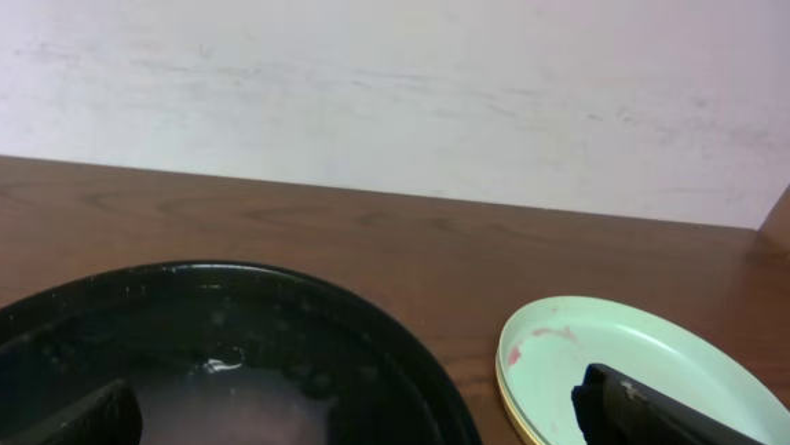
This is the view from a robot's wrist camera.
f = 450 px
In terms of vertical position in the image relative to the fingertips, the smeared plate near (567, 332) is further up.
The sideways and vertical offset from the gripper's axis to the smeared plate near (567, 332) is 18.3 cm to the right and 14.8 cm down.
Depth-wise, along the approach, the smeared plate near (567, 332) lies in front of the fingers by 23.6 cm.
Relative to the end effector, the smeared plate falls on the right.
